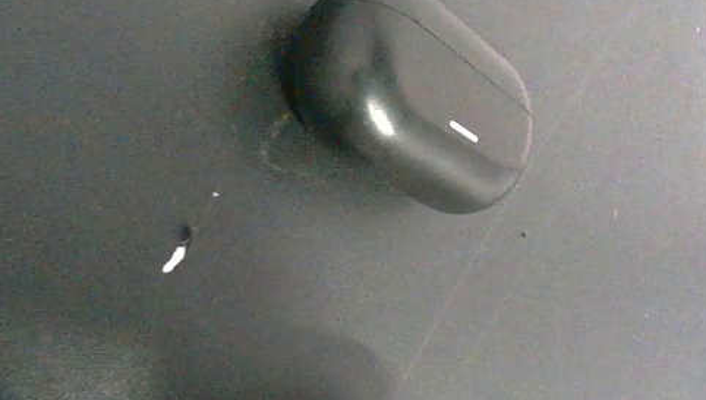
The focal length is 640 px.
(1) Along the viewing direction, how far away is the spot at (532, 397)? Reply in plain English.
Solution: Close to 19.7 cm.
(2) Assess if the spot at (232, 287) is at a larger distance from the camera than the spot at (421, 223).
Solution: No.
(3) What's the camera-distance offset of the spot at (492, 198) beyond the spot at (191, 284)? Reply in plain English.
Solution: By about 3.3 cm.
